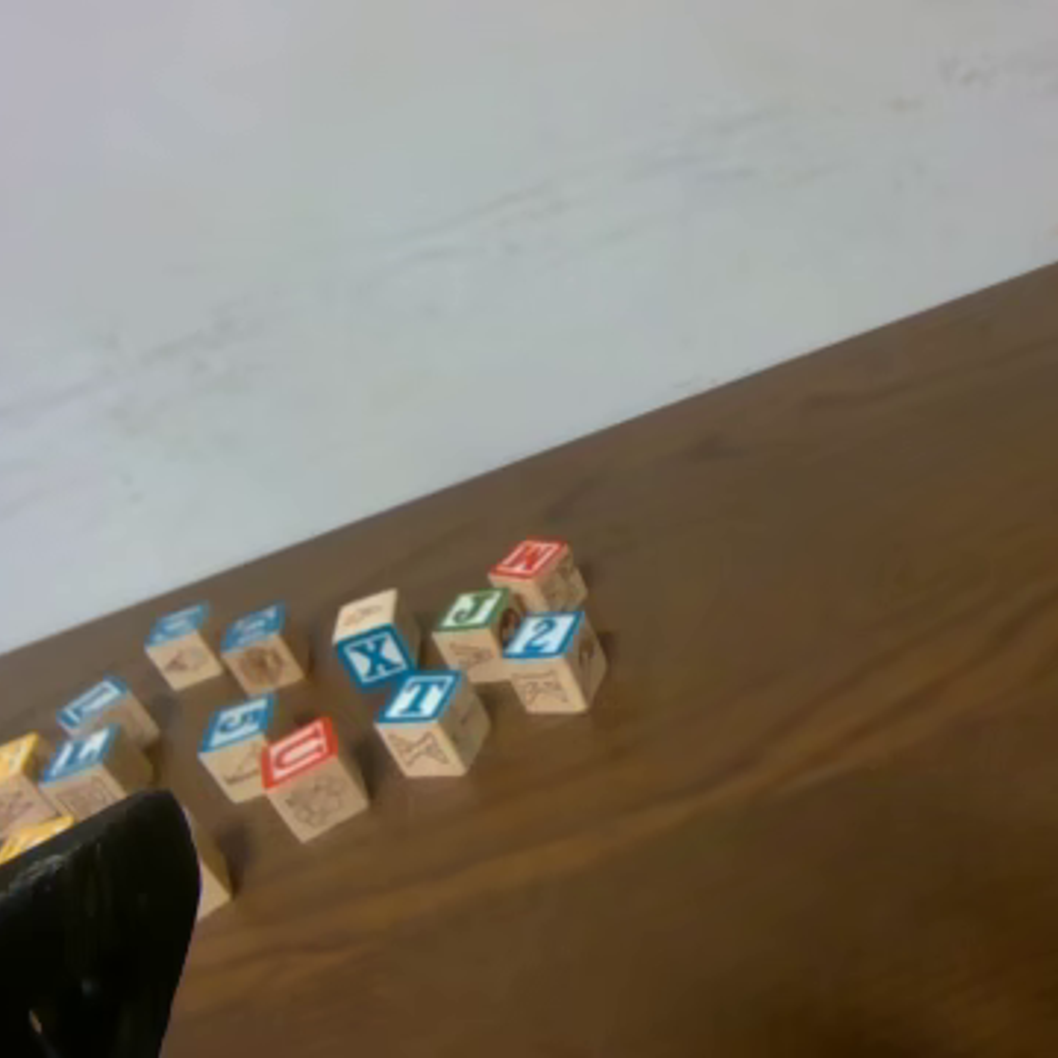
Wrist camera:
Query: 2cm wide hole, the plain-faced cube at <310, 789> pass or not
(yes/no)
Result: No.
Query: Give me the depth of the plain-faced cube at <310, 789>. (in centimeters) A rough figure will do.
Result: 36cm.
